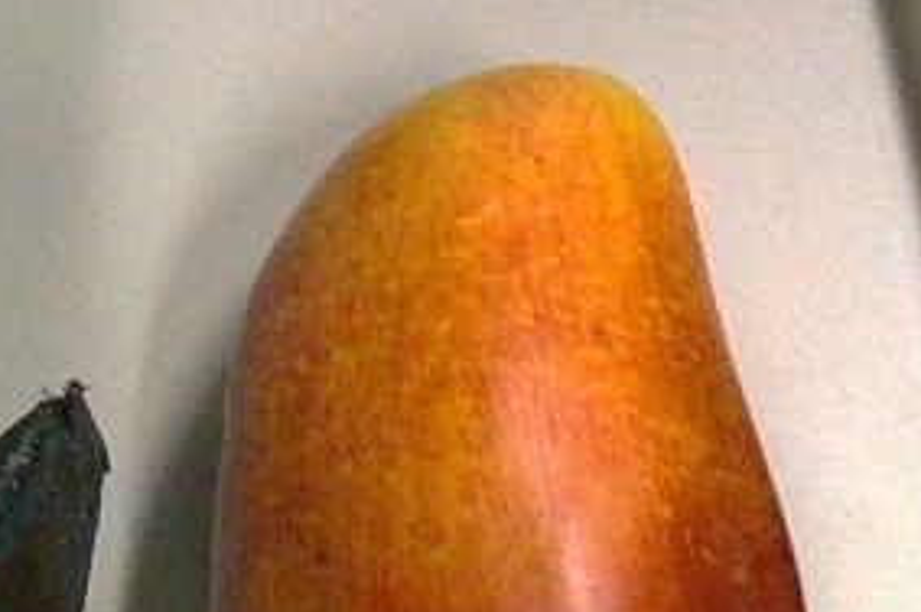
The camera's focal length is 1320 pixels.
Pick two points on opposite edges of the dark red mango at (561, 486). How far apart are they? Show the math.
Physical size ≈ 5.6 cm
Edge pixels: (219, 486), (772, 486)
Size in pixels = 772 - 219 = 553 px
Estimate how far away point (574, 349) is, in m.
0.122
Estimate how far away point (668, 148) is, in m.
0.162
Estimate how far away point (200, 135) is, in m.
0.198
